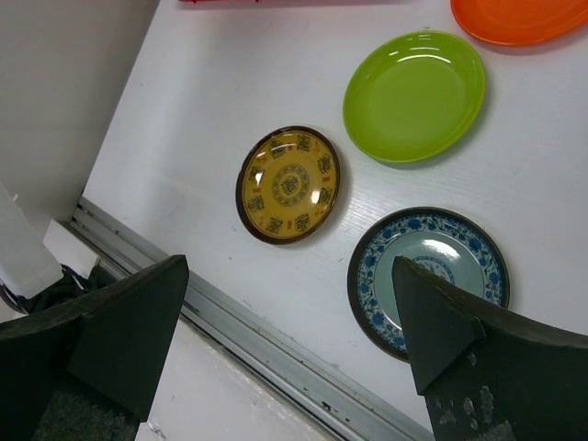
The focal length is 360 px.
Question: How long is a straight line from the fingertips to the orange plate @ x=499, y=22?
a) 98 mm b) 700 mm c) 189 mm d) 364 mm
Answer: d)

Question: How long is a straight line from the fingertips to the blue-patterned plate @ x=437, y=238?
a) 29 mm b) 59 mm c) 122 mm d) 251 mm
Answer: d)

